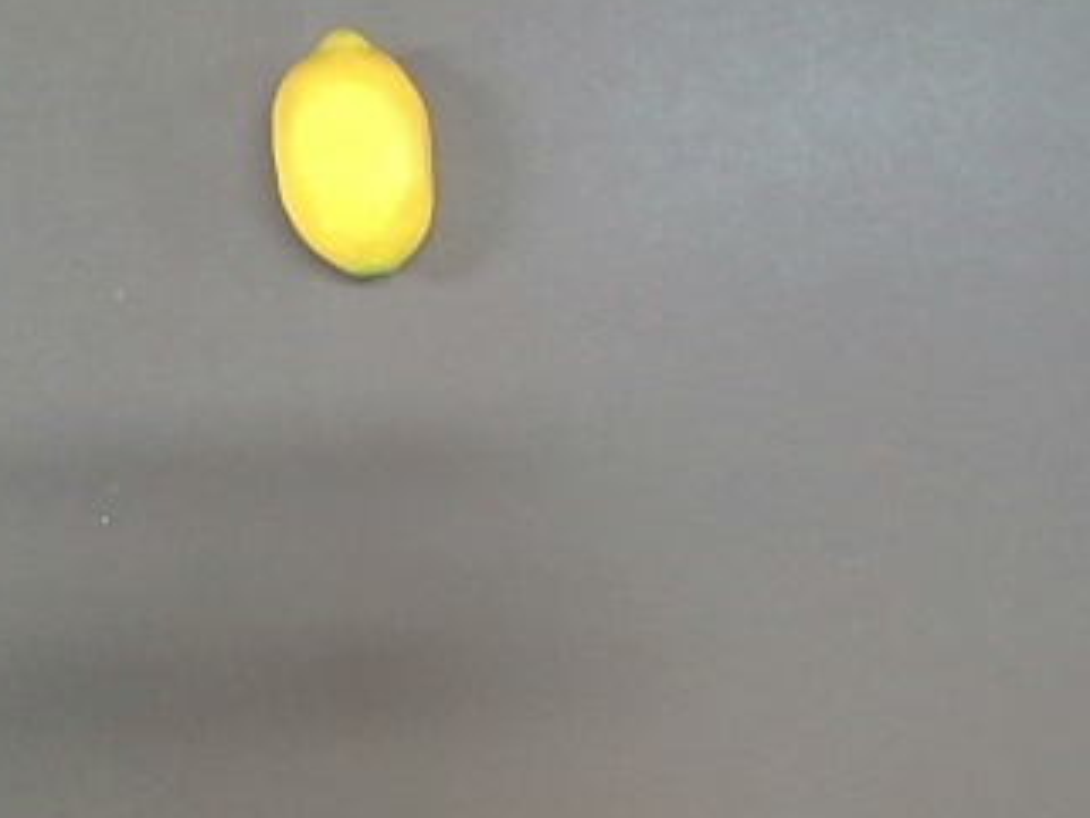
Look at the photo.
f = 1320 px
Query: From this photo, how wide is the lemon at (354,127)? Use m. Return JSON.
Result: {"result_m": 0.056}
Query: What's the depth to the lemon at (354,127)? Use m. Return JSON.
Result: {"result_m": 0.476}
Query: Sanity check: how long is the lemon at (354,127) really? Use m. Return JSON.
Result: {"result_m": 0.089}
